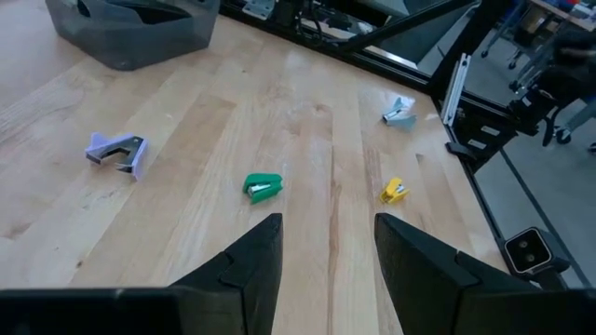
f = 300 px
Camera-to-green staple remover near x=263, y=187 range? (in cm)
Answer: 30.0 cm
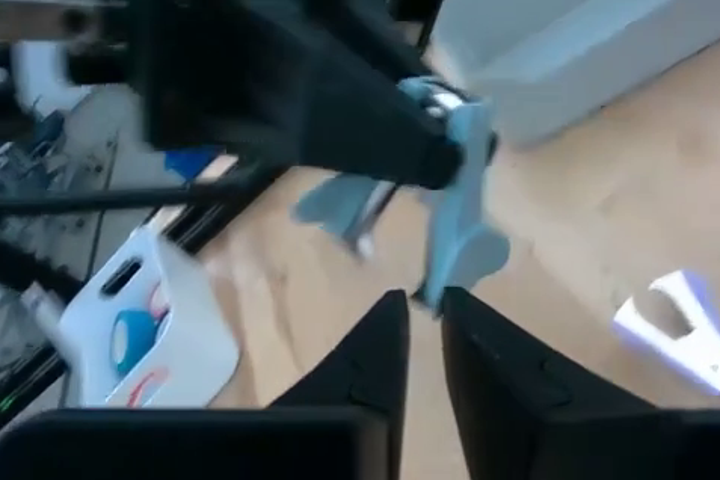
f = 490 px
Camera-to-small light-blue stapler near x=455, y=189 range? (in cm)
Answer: 11.1 cm
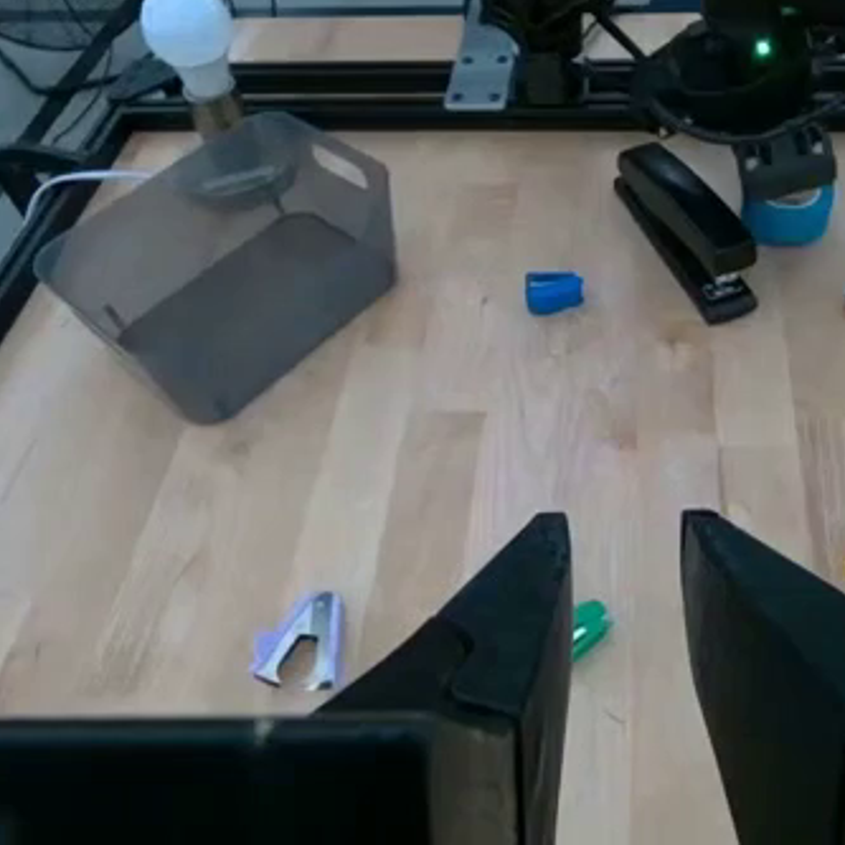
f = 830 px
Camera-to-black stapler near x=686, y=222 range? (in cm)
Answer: 52.8 cm
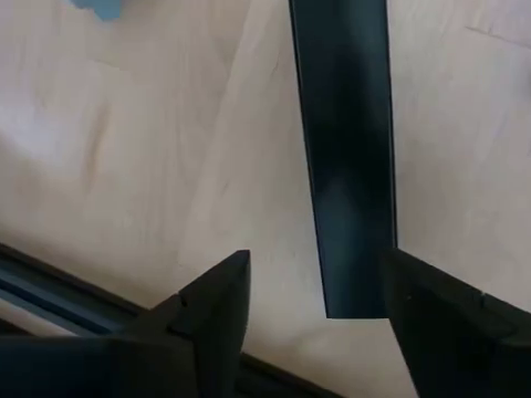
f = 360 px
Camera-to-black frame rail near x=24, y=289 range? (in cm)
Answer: 20.4 cm
